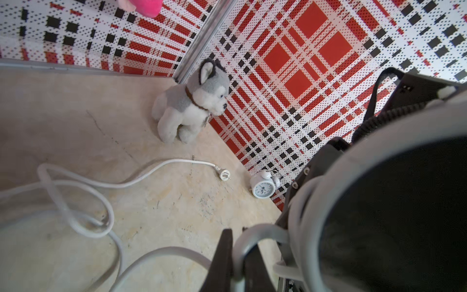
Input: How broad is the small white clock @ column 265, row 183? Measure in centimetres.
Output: 9.5 cm.
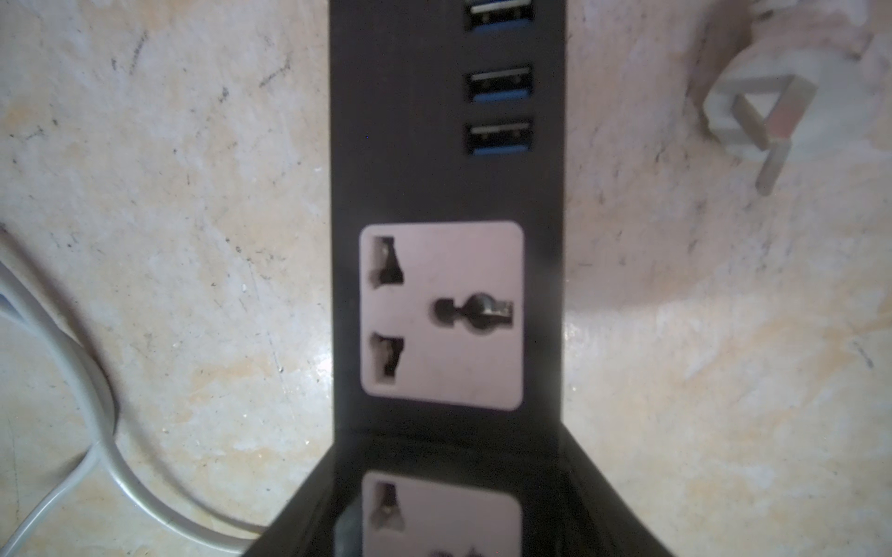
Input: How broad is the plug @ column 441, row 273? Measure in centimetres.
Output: 3.4 cm.
